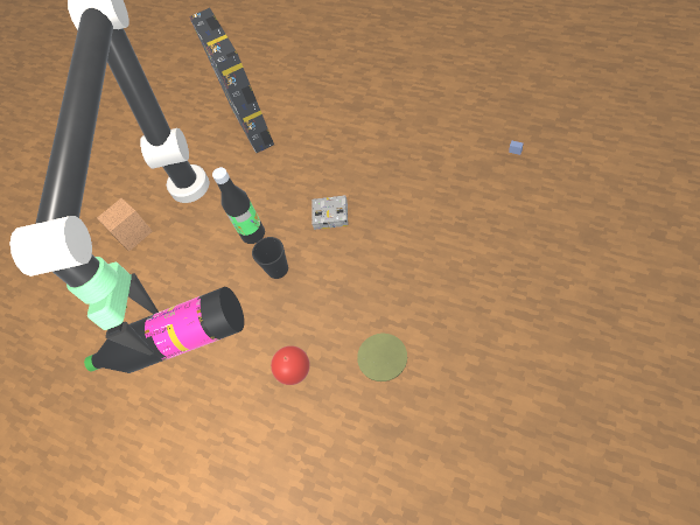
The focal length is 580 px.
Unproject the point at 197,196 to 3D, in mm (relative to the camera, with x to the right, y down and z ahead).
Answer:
(-383, -166, 1457)

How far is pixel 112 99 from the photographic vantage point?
67.43 inches

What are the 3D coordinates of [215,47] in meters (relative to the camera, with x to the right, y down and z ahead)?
(-0.301, -0.480, 1.284)

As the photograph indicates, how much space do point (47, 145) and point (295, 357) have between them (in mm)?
1059

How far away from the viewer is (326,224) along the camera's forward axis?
1347 millimetres

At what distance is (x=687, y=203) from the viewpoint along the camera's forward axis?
1.244m

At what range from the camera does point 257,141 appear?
4.867ft

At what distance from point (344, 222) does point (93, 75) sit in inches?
23.35

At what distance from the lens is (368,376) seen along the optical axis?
1163mm

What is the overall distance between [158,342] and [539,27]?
1292 mm

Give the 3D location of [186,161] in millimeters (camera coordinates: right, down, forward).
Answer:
(-397, -245, 1401)

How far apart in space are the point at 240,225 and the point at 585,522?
0.887 metres

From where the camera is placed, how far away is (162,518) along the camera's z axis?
109.5 centimetres

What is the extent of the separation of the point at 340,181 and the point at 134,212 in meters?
0.492

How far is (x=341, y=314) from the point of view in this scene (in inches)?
49.00

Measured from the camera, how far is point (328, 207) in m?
1.358

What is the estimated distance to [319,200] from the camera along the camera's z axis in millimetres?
1373

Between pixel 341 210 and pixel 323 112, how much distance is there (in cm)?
35.1
